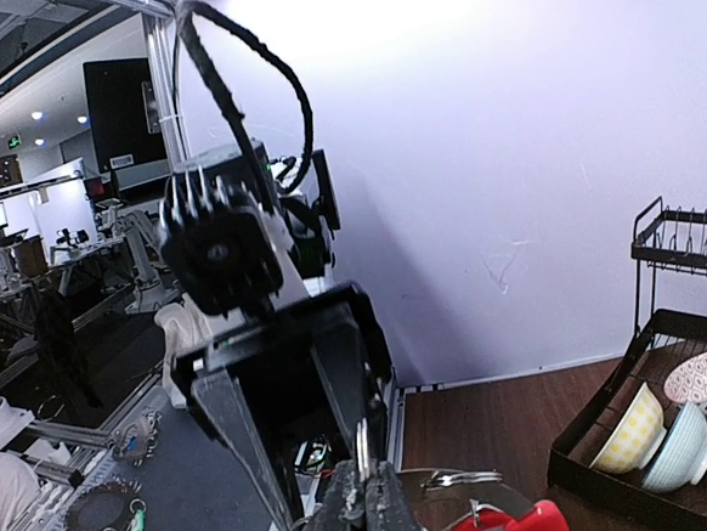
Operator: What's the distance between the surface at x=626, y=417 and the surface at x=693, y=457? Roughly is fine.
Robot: 9cm.
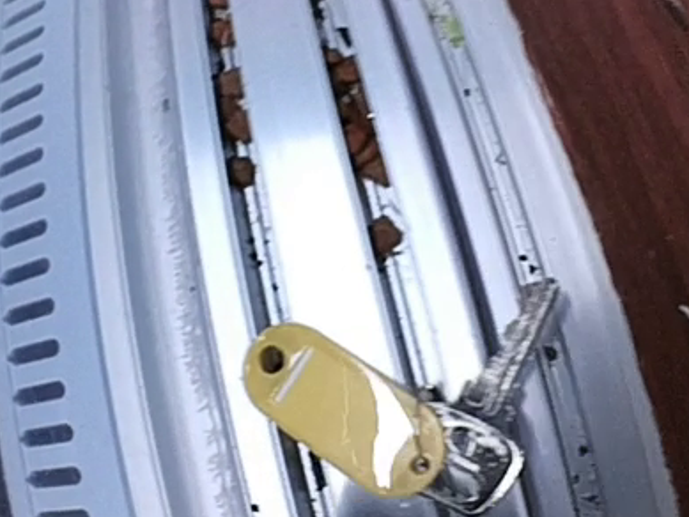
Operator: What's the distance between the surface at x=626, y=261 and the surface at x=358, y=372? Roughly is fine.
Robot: 6cm.
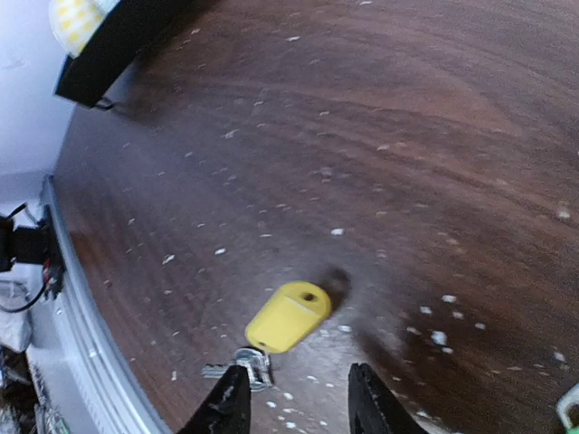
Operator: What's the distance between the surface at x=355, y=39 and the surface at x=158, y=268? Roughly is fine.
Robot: 19cm.
